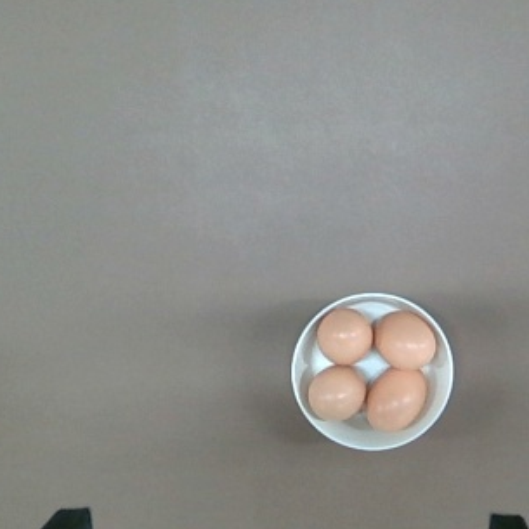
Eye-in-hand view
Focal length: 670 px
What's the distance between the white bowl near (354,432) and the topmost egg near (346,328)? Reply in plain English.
I'd say 0.086 meters.
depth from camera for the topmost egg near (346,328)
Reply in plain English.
Close to 0.491 meters.
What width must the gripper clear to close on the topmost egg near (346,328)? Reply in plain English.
I'd say 0.040 meters.
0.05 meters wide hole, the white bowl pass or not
No
